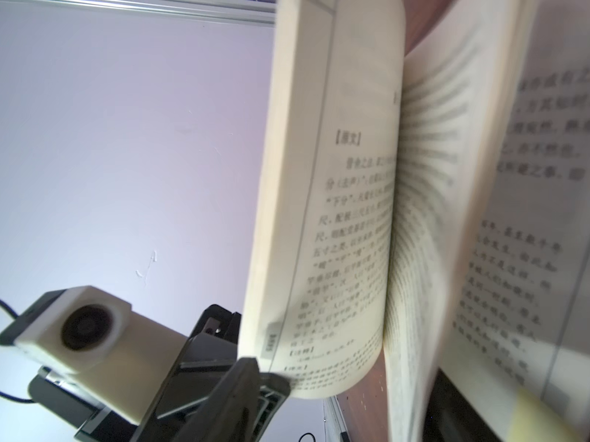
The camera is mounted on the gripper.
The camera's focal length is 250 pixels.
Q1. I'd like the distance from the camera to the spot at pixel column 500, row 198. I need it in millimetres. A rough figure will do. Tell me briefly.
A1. Close to 89 mm.

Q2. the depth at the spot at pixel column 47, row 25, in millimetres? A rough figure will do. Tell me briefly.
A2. 520 mm or so.

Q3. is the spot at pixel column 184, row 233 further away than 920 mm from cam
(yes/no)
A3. no

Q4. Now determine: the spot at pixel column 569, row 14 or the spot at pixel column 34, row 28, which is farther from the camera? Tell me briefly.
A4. Looks like the spot at pixel column 34, row 28.

